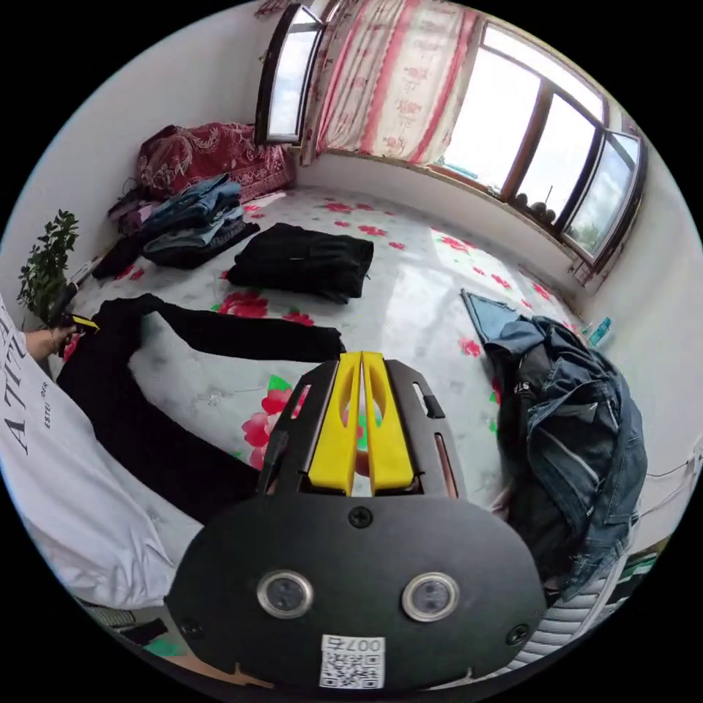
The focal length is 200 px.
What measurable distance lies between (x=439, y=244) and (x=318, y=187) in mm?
1174

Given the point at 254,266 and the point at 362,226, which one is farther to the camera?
the point at 362,226

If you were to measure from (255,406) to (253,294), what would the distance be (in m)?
0.363

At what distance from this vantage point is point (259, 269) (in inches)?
20.20

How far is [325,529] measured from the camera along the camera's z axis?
0.137 feet

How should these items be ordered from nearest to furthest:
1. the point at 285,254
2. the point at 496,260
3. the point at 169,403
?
the point at 169,403 → the point at 285,254 → the point at 496,260

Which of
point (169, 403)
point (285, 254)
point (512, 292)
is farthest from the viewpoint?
point (512, 292)

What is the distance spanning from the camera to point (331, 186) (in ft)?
4.503

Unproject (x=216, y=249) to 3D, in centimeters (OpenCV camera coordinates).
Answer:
(-54.0, -43.3, 64.0)

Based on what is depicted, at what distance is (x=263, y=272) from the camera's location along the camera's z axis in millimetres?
518

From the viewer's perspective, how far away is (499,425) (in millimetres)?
440

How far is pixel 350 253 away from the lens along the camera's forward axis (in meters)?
0.541

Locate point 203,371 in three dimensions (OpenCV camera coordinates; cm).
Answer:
(-34.2, 2.9, 40.0)

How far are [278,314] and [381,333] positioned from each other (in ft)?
0.940

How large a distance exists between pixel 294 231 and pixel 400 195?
4.185 feet

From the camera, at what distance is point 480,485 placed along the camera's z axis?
347 millimetres

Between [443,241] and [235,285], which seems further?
[443,241]

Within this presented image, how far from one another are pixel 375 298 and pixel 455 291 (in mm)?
392

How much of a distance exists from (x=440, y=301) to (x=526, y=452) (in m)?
0.564

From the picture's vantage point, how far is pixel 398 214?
4.237 feet

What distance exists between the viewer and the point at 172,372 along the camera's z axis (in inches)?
14.94

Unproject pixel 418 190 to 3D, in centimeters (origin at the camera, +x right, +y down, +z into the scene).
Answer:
(50.7, -129.6, 121.6)
